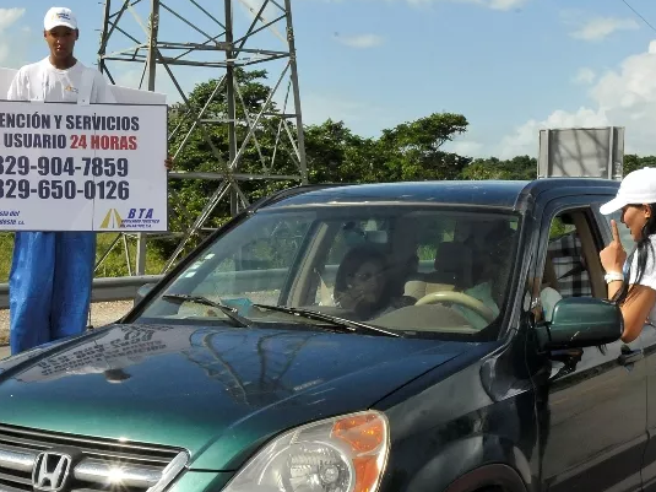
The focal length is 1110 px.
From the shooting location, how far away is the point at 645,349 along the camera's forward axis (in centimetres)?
468

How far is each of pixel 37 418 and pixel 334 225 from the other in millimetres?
1947

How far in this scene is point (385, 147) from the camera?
1947 inches

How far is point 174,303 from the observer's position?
445 cm

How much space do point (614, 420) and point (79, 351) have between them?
6.77 feet

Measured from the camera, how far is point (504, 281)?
13.2ft

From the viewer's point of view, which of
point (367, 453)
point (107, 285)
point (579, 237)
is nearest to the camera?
point (367, 453)

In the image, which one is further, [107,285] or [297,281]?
[107,285]

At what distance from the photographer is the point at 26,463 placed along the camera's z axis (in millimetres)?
3062

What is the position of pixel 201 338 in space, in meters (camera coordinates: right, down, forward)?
(-0.44, 0.32, 3.86)

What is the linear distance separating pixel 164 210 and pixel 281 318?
14.4 ft

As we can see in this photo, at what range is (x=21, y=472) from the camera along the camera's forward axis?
307cm

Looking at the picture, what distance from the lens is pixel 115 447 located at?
2.95m

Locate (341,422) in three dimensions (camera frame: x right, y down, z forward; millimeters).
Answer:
(36, 477, 2995)

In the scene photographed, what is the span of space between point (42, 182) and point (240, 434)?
5.22 meters

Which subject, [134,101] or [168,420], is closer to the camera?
[168,420]

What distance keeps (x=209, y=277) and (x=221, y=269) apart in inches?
4.0

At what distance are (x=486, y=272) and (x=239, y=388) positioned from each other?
4.30 feet

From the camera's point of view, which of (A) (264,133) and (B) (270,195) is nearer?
(B) (270,195)

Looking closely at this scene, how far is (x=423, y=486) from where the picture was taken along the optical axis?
303 centimetres

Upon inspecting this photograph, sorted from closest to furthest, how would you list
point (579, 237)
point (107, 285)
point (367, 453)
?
1. point (367, 453)
2. point (579, 237)
3. point (107, 285)

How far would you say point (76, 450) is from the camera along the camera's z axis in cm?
300

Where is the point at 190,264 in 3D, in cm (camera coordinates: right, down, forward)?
(-60, 8, 481)
